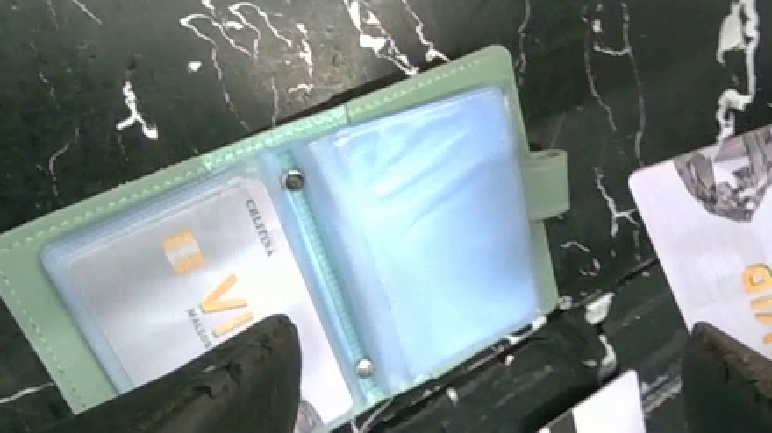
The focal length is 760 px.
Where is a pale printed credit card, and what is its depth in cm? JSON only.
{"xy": [176, 279], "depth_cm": 20.6}
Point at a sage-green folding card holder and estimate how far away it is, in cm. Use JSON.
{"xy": [397, 128], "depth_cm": 22.4}
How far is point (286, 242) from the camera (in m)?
0.22
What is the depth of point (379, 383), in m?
0.26
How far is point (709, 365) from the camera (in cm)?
12.8
